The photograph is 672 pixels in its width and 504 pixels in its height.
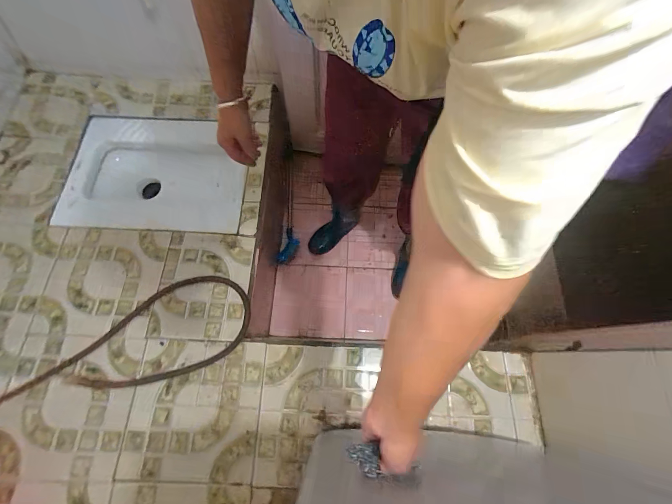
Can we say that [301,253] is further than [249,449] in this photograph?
Yes

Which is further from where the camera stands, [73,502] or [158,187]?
[158,187]

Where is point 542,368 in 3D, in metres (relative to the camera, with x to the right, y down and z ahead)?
(0.485, 0.273, 0.705)

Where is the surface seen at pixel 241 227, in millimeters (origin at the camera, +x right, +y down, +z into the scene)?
(-279, -71, 887)

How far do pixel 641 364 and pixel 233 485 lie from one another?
0.855m

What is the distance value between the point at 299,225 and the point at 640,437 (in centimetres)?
98.4

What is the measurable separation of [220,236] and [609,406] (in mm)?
983

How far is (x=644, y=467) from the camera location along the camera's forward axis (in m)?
0.516

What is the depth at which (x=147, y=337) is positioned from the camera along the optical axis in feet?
2.560

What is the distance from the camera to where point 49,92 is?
3.287 feet

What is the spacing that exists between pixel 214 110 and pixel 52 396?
917 mm

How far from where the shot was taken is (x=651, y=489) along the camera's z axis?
0.500 meters

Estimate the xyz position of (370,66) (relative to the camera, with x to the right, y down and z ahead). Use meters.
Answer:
(0.031, -0.164, 0.265)

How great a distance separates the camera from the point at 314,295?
1.027 metres

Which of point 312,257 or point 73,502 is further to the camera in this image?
point 312,257

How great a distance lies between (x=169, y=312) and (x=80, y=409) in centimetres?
28.2

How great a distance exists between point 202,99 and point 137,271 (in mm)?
592

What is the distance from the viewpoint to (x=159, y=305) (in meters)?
0.815

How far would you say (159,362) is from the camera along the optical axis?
0.753 metres

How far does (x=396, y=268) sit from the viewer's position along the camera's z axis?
3.487ft

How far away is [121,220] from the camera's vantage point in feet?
3.084
